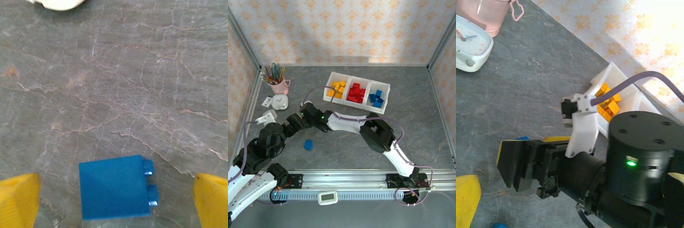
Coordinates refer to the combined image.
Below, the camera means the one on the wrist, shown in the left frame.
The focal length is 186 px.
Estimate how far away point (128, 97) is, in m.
0.150
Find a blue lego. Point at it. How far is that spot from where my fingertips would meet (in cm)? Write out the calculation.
Where the fingertips would meet: pixel (117, 182), depth ~ 9.3 cm
Blue lego: pixel (113, 192), depth ~ 10.3 cm
Forward = object depth - fingertip depth = 10.3 - 9.3 = 1.0 cm
Right of the fingertips ~ -0.2 cm
Down from the fingertips ~ 1.0 cm
Distance = sqrt(forward**2 + right**2 + down**2) = sqrt(1.0**2 + (-0.2)**2 + 1.0**2) = 1.4 cm
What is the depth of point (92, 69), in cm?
16.5
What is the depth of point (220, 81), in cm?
13.7
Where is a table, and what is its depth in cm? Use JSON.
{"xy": [152, 71], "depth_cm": 15.1}
